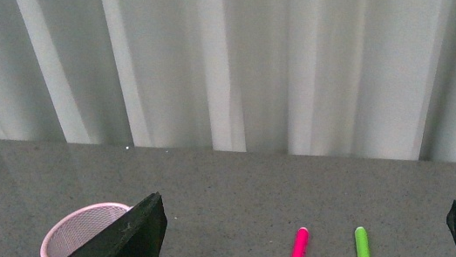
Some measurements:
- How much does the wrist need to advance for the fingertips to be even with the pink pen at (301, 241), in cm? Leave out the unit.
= 23.6
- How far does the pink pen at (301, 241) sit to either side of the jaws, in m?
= 0.027 to the right
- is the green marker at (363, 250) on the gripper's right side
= yes
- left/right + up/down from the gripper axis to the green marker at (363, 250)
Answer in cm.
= 10.3 to the right, 27.8 down
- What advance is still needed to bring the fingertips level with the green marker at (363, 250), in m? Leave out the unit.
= 0.221
